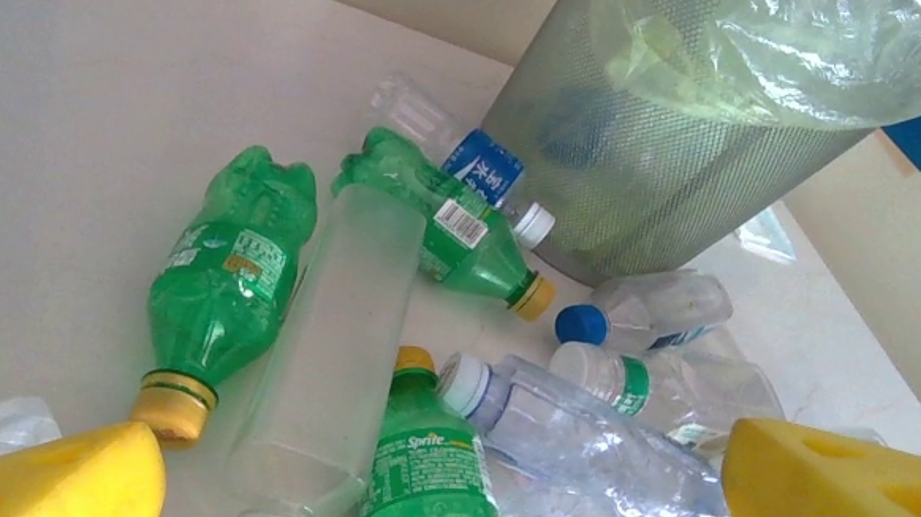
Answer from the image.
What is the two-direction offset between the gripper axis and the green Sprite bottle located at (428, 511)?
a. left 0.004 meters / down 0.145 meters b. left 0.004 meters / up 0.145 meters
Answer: a.
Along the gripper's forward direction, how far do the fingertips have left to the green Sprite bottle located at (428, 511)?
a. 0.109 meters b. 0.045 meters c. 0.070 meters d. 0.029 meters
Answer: a.
